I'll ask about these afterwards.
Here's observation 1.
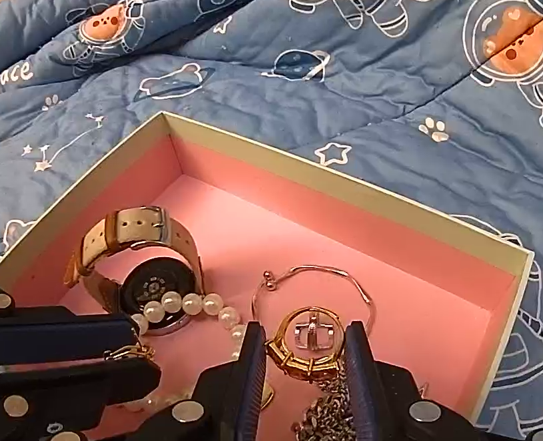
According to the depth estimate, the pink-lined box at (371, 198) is 167 millimeters from the camera.
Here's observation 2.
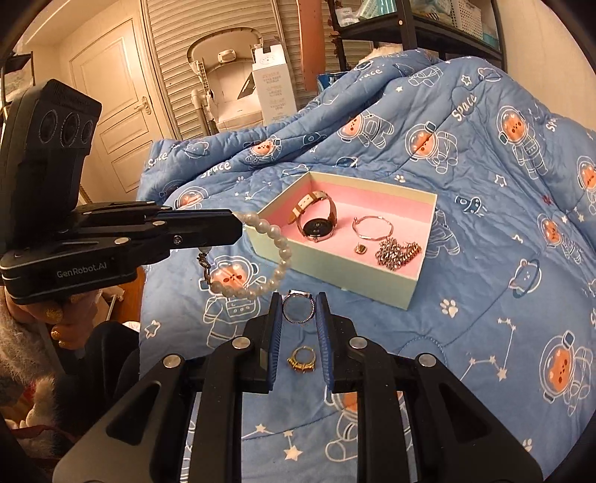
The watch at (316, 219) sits 315 millimeters from the camera.
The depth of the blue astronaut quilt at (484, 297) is 179 millimeters.
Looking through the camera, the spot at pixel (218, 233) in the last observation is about 127 millimeters away.
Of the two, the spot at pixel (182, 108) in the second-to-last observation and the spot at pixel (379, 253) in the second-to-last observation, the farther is the spot at pixel (182, 108) in the second-to-last observation.
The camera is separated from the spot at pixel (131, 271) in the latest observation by 78 millimeters.
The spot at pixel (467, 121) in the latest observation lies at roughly 285 millimeters from the camera.
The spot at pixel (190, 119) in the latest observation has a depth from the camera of 1283 millimeters.
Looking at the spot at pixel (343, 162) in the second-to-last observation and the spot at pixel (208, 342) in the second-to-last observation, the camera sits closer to the spot at pixel (208, 342) in the second-to-last observation.
